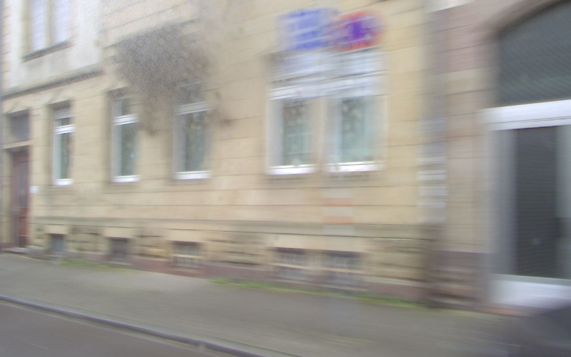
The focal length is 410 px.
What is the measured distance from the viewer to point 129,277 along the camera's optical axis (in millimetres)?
7975

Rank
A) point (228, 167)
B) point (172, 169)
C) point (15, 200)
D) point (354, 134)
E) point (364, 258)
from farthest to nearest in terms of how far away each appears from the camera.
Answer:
1. point (15, 200)
2. point (172, 169)
3. point (228, 167)
4. point (354, 134)
5. point (364, 258)

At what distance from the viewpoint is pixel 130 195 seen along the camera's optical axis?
893 cm

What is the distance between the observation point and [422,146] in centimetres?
601

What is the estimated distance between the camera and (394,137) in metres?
6.20

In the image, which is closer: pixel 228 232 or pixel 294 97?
pixel 294 97

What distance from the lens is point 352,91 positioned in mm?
4613

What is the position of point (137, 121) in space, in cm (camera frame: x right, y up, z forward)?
(-305, 114, 840)

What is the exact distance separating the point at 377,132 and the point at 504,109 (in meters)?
1.72

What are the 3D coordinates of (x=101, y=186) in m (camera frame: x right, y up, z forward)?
(-4.31, -0.17, 9.42)

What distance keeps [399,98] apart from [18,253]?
10689mm

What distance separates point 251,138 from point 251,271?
7.50ft

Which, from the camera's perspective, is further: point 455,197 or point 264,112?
point 264,112

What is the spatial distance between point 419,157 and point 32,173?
33.1ft

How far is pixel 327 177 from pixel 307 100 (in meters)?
2.46

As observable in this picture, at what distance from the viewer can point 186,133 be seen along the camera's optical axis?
9001mm

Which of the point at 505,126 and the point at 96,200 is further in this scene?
the point at 96,200

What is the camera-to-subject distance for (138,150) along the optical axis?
383 inches

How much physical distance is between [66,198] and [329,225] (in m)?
7.13

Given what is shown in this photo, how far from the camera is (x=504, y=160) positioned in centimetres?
559

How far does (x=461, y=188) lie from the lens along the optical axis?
5713 mm

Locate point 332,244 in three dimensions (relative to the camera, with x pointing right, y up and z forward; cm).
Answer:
(74, -101, 652)

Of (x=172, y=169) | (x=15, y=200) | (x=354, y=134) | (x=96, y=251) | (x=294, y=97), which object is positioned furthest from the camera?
(x=15, y=200)
